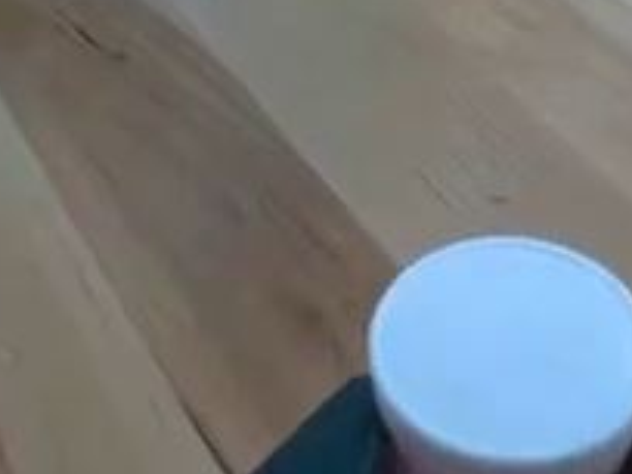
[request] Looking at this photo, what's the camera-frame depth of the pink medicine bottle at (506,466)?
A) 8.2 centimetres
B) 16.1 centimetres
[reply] A
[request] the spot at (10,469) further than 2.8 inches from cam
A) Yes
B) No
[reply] A
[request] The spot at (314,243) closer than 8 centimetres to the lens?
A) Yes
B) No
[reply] B
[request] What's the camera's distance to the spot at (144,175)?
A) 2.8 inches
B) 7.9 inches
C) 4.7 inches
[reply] B
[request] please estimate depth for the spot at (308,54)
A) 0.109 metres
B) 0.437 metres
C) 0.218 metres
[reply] C
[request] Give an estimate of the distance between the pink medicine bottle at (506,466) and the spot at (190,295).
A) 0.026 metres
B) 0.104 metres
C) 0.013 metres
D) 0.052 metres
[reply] B
